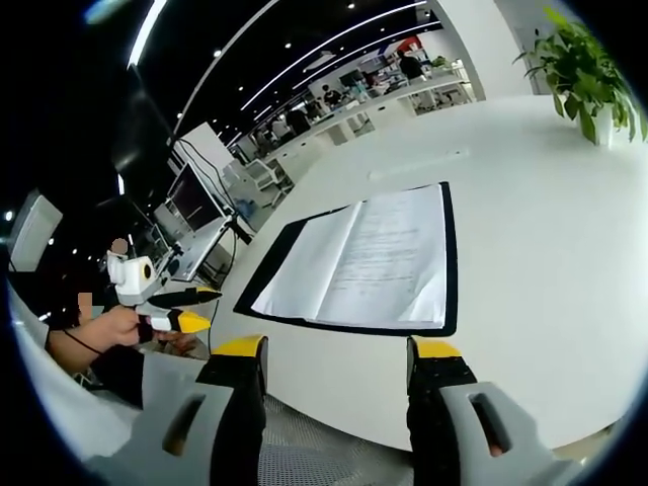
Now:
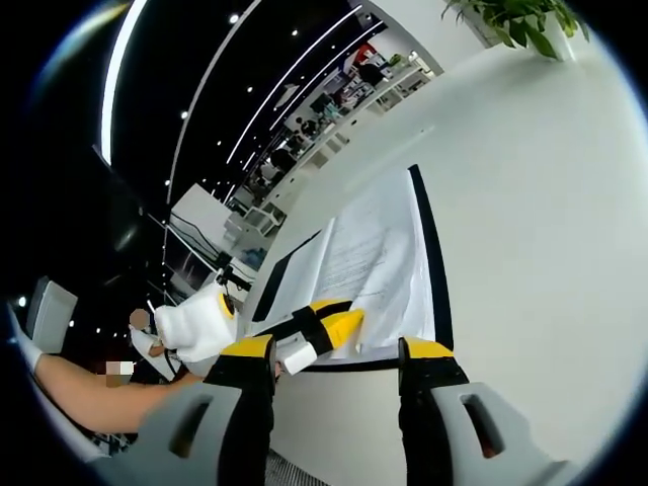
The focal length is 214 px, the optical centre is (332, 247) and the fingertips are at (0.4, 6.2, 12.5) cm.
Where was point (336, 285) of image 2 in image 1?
[362, 260]
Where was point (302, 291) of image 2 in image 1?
[324, 257]
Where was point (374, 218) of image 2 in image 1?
[404, 215]
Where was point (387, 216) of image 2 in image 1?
[418, 218]
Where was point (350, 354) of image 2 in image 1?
[371, 320]
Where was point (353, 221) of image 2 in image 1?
[383, 211]
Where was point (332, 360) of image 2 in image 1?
[347, 323]
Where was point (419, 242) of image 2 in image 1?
[442, 251]
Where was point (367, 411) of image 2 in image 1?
[375, 366]
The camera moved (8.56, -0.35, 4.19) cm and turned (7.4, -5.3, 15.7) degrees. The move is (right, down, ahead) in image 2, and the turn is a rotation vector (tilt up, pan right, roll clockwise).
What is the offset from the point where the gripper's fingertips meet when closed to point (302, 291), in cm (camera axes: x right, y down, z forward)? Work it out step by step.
Same point in image 1: (324, 257)
Lens distortion: small
With the camera's turn undone = (324, 257) rotated by (-7.4, 5.3, -15.7) degrees = (350, 284)
Disparity in x = 350 − 302 = 48 px
Pixels from centre = 350 − 332 = 18 px
Depth = (focal length × move right − pixels from centre × move ahead) ÷ disparity = (214 × 8.56 − 18 × 4.19) ÷ 48 = (1831.84 − 75.42) ÷ 48 = 1756.42 ÷ 48 = 36.6 cm
Right of the camera ≈ -5.3 cm
Down from the camera ≈ 7.6 cm
From the fingertips = (right, down, depth) − fingertips = (-5.3, 7.6, 36.6) − (0.4, 6.2, 12.5) = (-5.7, 1.4, 24.1) cm
Between the fingers? no
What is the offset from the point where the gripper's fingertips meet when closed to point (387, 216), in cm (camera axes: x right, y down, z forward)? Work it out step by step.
Same point in image 1: (418, 218)
Lens distortion: too large to triangulate
Depth ≈ 30.0 cm
Right of the camera ≈ 7.9 cm
Down from the camera ≈ -4.5 cm
From the fingertips = (right, down, depth) − fingertips = (7.9, -4.5, 30.0) − (0.4, 6.2, 12.5) = (7.5, -10.7, 17.5) cm
Between the fingers? no
